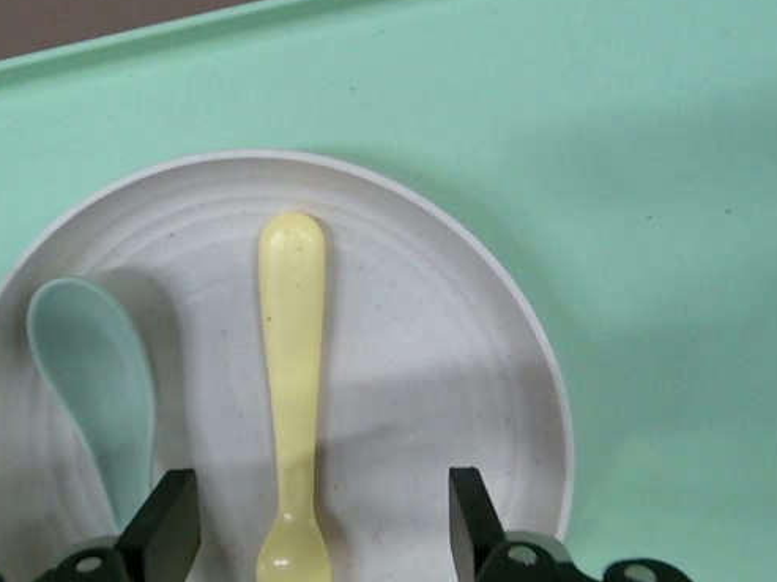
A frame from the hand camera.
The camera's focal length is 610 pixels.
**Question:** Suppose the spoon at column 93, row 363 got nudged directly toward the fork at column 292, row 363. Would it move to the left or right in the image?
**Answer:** right

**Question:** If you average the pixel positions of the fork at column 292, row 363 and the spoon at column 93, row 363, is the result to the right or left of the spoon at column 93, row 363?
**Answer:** right

